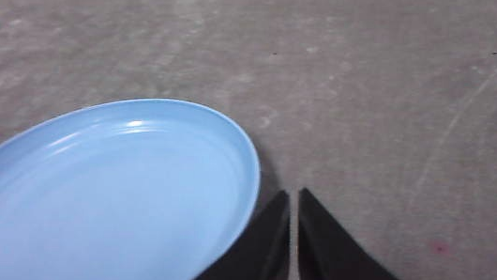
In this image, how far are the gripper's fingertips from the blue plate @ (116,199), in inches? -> 8.1 inches, roughly.
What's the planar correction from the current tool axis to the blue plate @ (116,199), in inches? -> Go 4.7 inches left and 3.7 inches down.
